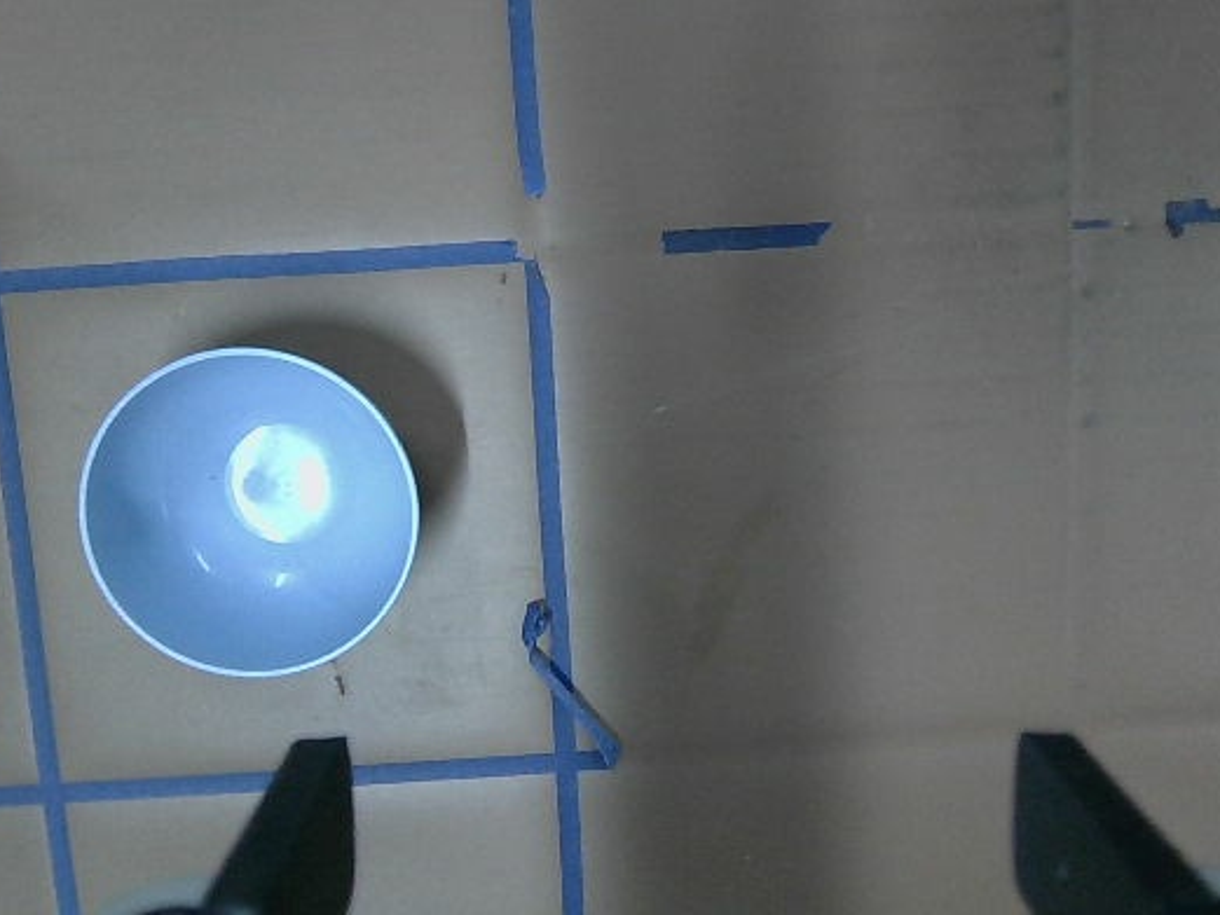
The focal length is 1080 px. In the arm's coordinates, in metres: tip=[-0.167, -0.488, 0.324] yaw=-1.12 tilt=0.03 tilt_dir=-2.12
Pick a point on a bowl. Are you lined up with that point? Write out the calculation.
Bowl: pixel (249, 492)
Where the gripper would land: (623, 392)
Gap right in the picture ≈ -0.167 m
Gap up in the picture ≈ -0.042 m
Picture right, in the arm's axes = (cos(yaw), sin(yaw)) = (cos(-1.12), sin(-1.12)) = (0.436, -0.900)
Picture up, in the arm's axes = (-sin(yaw), cos(yaw)) = (0.900, 0.436)
Move = gap right · picture right + gap up · picture up = -0.167 · (0.436, -0.900) + (-0.042) · (0.900, 0.436) = (-0.111, 0.132) m
Goal = tip + move = (-0.167, -0.488) + (-0.111, 0.132) = (-0.278, -0.356) m
Length of the move = √((-0.111)² + 0.132²) = 0.172 m
Lined up (within 0.02 m)? 0.172 ≥ 0.02, so no
